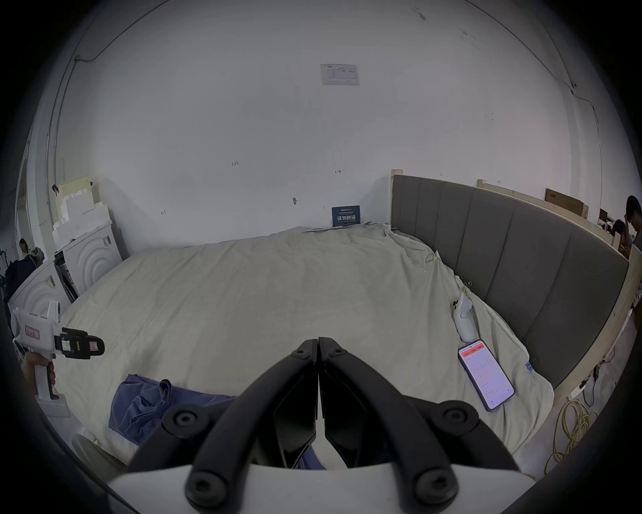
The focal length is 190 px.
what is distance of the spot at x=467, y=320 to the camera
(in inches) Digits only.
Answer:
13.9
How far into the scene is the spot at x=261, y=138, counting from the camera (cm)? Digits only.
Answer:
93.0
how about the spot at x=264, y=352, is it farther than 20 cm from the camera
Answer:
yes
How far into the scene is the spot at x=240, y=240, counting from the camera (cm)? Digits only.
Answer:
108.4
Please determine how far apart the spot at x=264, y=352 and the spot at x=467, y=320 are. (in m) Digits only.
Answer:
0.482
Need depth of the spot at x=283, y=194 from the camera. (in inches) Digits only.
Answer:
42.8
